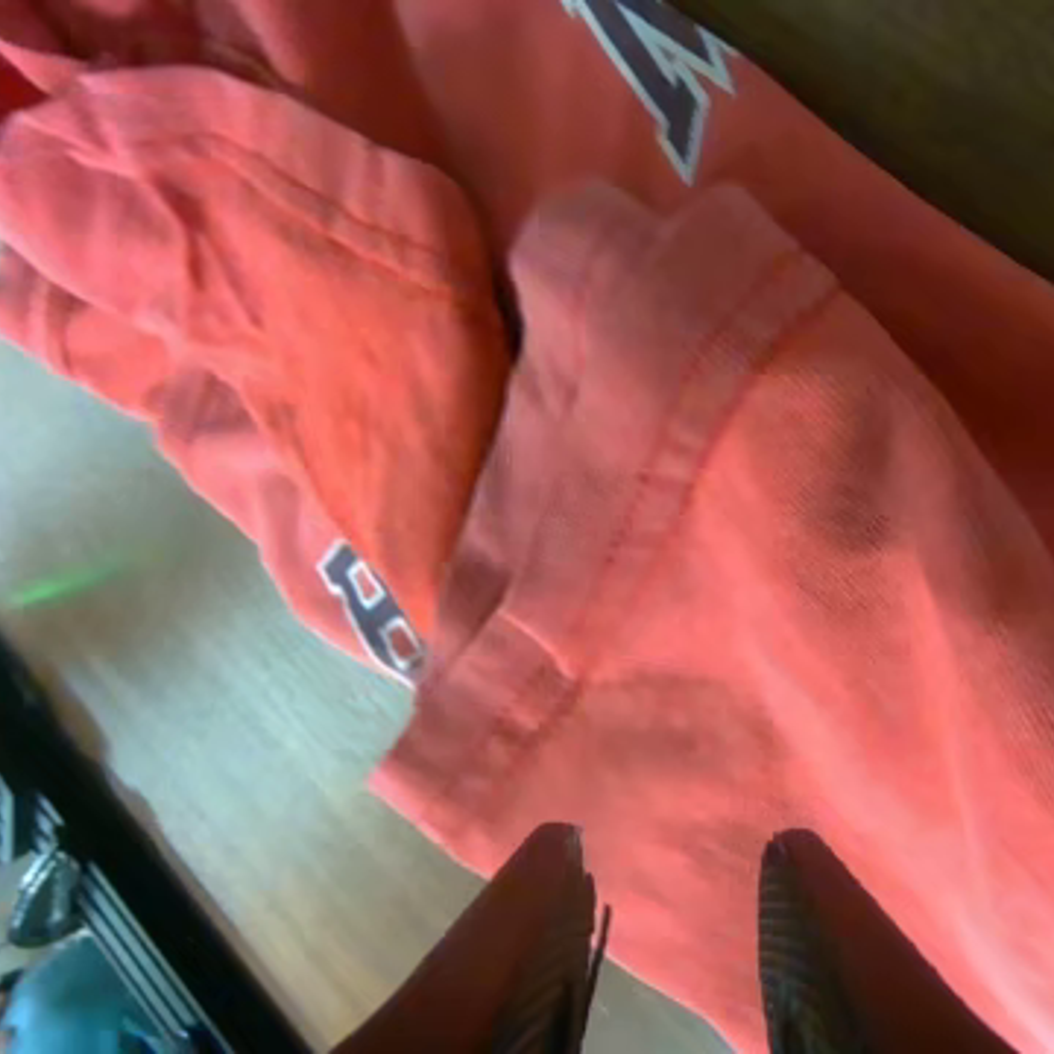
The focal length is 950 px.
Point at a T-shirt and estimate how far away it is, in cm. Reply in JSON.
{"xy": [859, 560], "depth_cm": 11.9}
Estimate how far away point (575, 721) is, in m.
0.15
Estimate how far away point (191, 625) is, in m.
0.32
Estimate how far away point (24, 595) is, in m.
0.41
